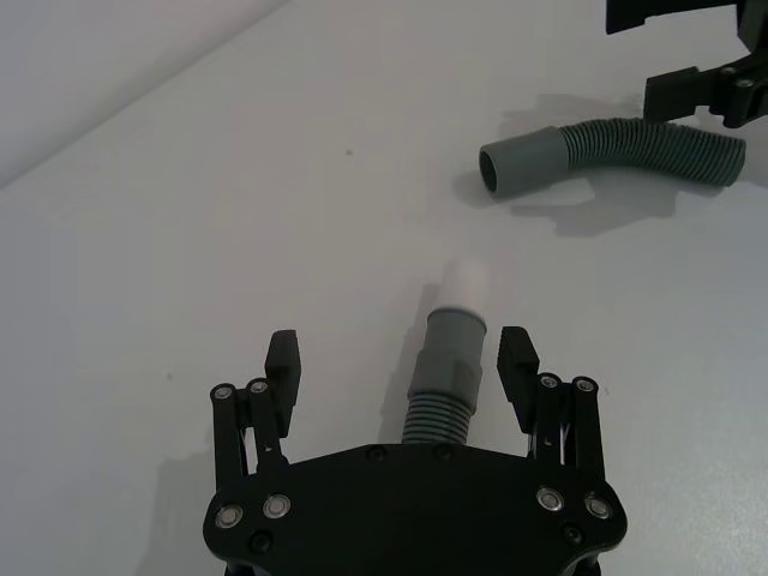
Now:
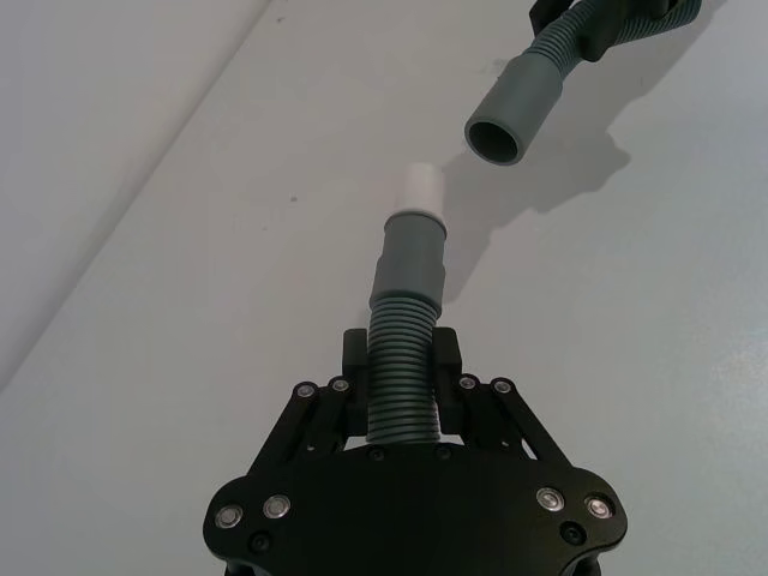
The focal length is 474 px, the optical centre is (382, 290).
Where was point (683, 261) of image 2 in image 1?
out of view
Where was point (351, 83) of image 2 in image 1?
[476, 55]
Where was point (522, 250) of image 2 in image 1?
[617, 330]
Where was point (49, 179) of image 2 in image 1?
[104, 22]
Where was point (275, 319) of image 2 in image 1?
[299, 293]
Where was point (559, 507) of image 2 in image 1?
on the gripper
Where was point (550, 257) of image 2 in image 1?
[647, 353]
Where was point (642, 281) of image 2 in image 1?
[753, 432]
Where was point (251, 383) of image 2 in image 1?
[243, 360]
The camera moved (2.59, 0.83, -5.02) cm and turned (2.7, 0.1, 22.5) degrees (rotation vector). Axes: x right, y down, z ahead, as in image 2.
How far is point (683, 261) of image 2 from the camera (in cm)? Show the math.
Match in image 1: out of view, so can't triangulate
Depth by eye ≈ 22.7 cm
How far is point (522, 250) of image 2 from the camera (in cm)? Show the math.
Match in image 1: (617, 330)
Lens distortion: small
Corrected for the turn = (617, 330) rotated by (-2.7, -0.1, -22.5) degrees = (618, 259)
Parallax in x = 618 − 522 = 96 px
Pixels from centre = 618 − 382 = 236 px
Depth = (focal length × move right − pixels from centre × move ahead) ÷ parallax = (474 × 2.59 − 236 × (-5.02)) ÷ 96 = (1227.66 − (-1184.72)) ÷ 96 = 2412.38 ÷ 96 = 25.1 cm
